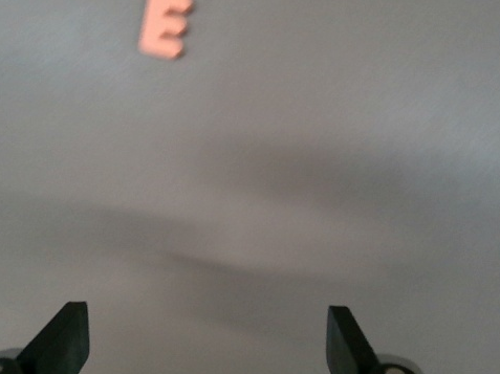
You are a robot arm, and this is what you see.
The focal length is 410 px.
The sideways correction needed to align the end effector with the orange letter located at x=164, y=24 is 2.6 centimetres to the left.
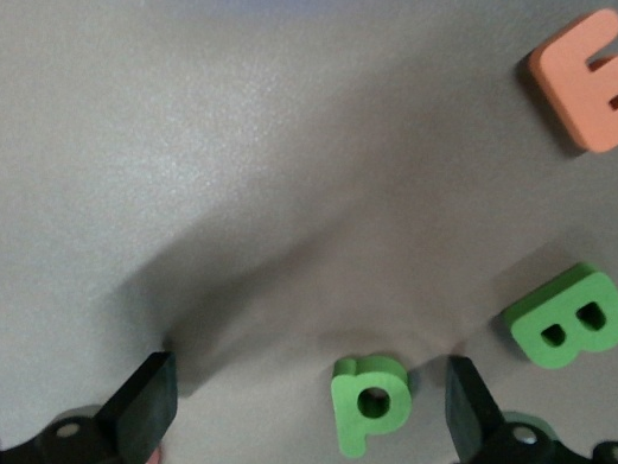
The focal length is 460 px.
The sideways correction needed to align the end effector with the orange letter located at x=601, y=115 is 7.7 centimetres to the right.
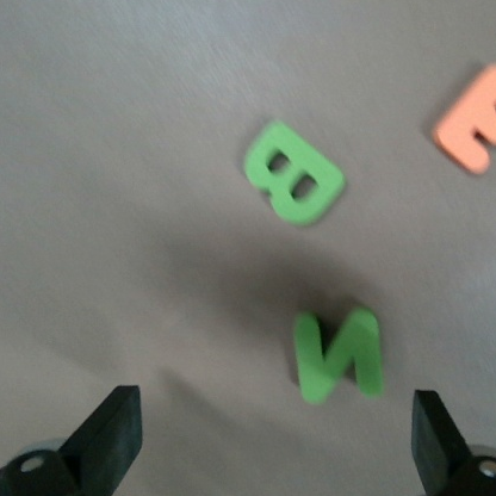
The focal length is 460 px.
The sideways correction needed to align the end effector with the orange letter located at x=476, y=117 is 6.7 centimetres to the right.
